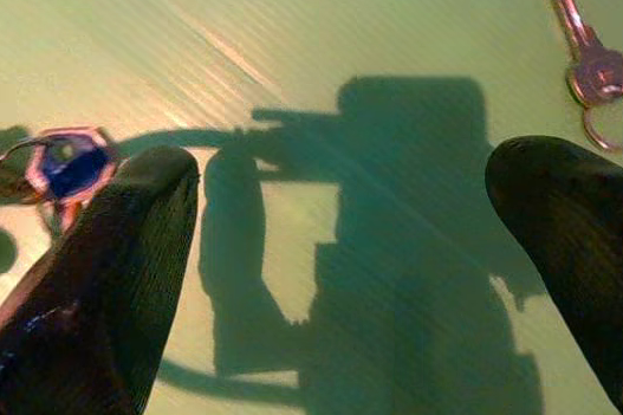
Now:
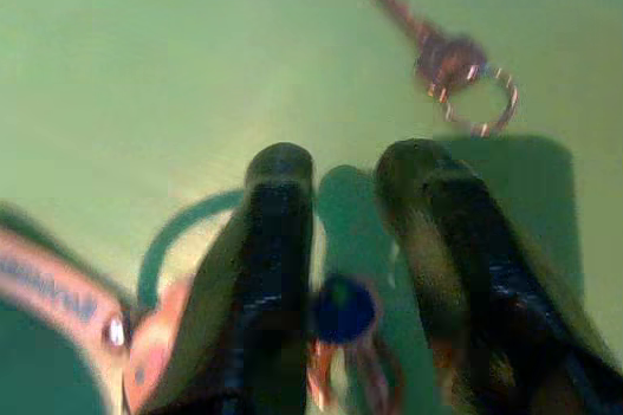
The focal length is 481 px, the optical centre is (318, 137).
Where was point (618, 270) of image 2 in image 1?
out of view
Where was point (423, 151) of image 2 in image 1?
on the gripper
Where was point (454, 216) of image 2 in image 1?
on the gripper
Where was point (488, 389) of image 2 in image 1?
on the gripper
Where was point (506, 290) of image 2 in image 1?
on the gripper
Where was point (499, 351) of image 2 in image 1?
on the gripper
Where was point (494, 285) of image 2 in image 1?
on the gripper
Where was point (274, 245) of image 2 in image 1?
on the gripper
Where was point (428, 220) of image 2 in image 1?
on the gripper
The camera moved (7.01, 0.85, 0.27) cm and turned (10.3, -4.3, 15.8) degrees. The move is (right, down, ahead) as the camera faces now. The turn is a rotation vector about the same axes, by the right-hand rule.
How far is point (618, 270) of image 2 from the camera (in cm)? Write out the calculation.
In image 1: out of view, so can't triangulate
Depth by eye: about 11.4 cm
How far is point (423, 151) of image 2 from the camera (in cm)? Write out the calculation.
In image 1: it moves with the camera, so can't triangulate
Depth by eye: about 9.4 cm
